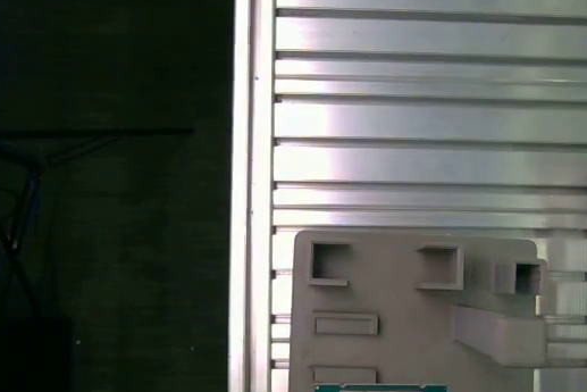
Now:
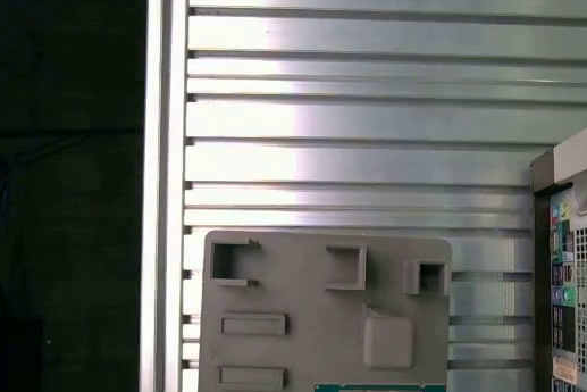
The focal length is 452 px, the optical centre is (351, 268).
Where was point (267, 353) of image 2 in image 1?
[357, 353]
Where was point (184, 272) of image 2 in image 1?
[272, 272]
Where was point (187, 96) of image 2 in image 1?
[275, 96]
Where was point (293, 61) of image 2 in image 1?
[380, 63]
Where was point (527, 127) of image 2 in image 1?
out of view
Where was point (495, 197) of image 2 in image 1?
[577, 197]
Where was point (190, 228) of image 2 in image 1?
[275, 229]
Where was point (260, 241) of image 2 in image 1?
[352, 241]
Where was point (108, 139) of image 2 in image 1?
[136, 139]
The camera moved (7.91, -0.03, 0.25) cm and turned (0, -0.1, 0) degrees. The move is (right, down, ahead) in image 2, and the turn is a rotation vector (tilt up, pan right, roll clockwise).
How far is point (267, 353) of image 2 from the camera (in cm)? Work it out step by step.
Match in image 1: (357, 353)
Lens distortion: small
With the camera's turn undone = (357, 353) rotated by (0, 0.1, 0) degrees = (358, 353)
Disparity in x = 358 - 267 = 91 px
Pixels from centre = 358 - 351 = 7 px
Depth = (focal length × move right - pixels from centre × move ahead) / disparity = (452 × 7.91 - 7 × 0.25) / 91 = (3575.32 - 1.75) / 91 = 3573.57 / 91 = 39.3 cm
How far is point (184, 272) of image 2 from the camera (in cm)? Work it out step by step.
Match in image 1: (272, 272)
Lens distortion: small
With the camera's turn undone = (272, 272) rotated by (0, 0.1, 0) degrees = (273, 272)
Disparity in x = 273 - 184 = 89 px
Pixels from centre = 273 - 351 = -78 px
Depth = (focal length × move right - pixels from centre × move ahead) / disparity = (452 × 7.91 - (-78) × 0.25) / 89 = (3575.32 - (-19.5)) / 89 = 3594.82 / 89 = 40.4 cm
